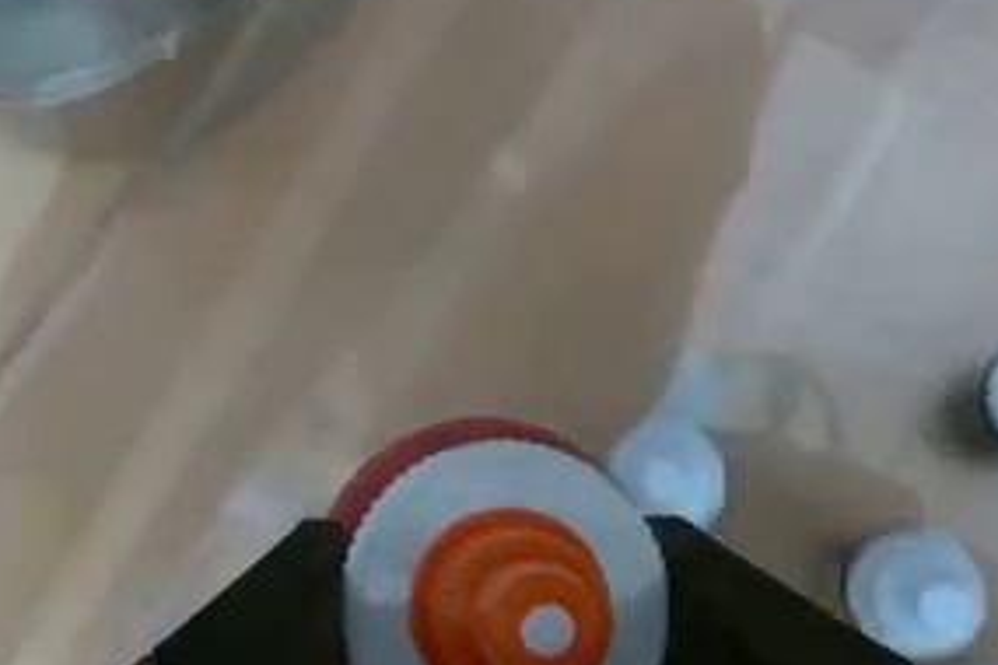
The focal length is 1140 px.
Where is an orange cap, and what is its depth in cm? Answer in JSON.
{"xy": [509, 582], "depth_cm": 8.5}
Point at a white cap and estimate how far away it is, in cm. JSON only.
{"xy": [912, 575], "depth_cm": 16.2}
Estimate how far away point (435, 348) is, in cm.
22.0
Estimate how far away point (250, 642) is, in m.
0.08
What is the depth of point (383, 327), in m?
0.22
